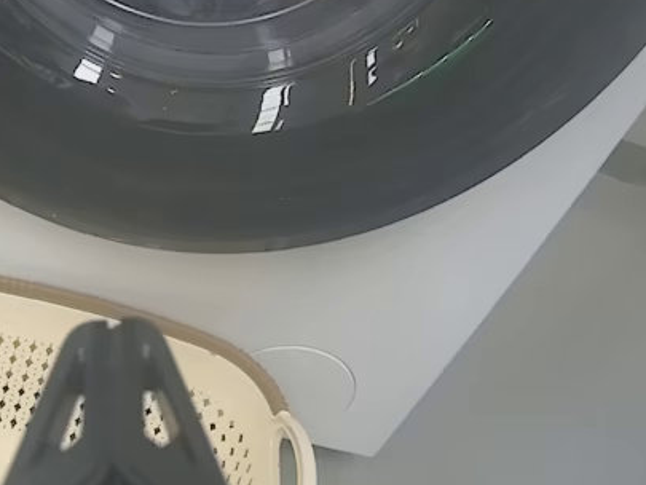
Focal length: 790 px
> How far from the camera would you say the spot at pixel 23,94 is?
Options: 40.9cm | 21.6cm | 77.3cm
40.9cm
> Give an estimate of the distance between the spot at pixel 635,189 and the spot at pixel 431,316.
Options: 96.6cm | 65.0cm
96.6cm
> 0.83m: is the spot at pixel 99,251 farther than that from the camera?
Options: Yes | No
No
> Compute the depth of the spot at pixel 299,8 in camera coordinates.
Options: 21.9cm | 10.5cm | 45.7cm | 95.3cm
45.7cm
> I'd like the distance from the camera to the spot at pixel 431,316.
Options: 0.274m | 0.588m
0.588m
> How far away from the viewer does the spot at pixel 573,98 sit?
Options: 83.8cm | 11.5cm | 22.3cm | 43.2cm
43.2cm
